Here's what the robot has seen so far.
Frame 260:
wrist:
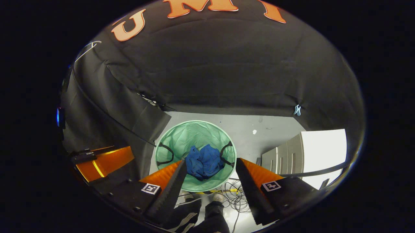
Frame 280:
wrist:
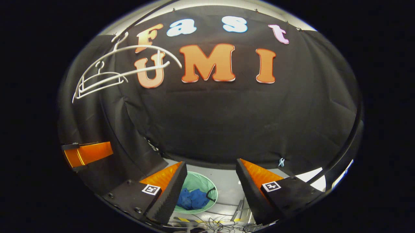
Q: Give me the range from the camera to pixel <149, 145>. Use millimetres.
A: 1067 mm
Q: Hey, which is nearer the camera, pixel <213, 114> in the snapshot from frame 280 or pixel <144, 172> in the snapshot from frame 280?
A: pixel <213, 114> in the snapshot from frame 280
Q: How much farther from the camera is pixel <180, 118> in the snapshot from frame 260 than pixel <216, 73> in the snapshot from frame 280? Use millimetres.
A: 627 mm
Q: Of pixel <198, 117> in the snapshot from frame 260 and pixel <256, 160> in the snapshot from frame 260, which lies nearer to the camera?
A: pixel <256, 160> in the snapshot from frame 260
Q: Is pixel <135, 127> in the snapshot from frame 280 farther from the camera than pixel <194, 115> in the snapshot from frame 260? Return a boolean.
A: false
